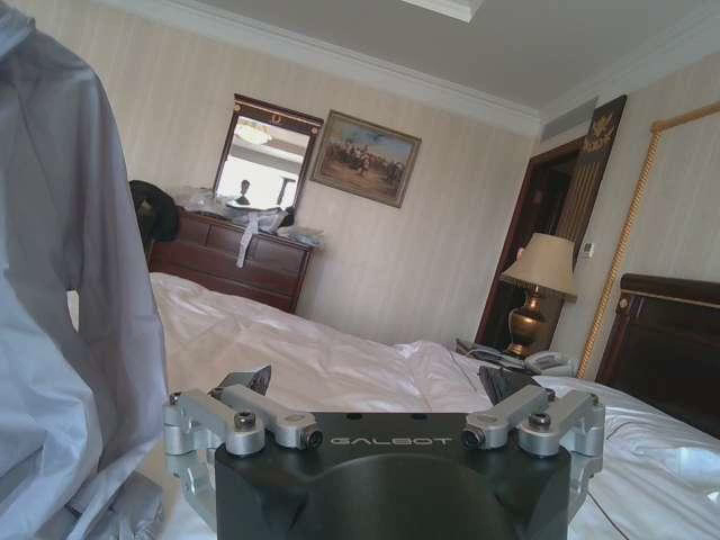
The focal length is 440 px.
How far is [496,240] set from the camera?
388.2 centimetres

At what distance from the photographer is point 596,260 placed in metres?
2.468

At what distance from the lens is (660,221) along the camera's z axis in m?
2.065

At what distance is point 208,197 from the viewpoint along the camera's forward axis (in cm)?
336.0

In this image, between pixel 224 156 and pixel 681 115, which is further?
pixel 224 156

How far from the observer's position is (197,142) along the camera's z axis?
3.691 metres

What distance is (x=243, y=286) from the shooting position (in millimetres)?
3303

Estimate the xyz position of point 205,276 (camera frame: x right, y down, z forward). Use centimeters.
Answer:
(-111.2, 2.4, 327.8)

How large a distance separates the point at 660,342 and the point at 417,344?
0.995 m

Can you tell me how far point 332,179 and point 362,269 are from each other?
2.672 feet

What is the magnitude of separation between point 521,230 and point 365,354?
266.7 centimetres

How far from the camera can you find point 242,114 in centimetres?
363.0

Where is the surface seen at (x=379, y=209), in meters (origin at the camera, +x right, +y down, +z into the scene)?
(0.216, -0.545, 3.812)

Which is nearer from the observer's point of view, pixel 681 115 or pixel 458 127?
pixel 681 115

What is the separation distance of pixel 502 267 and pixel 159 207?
9.114 feet

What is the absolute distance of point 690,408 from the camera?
1598 millimetres

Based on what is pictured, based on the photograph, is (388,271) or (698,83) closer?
(698,83)

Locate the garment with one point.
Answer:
(68, 293)
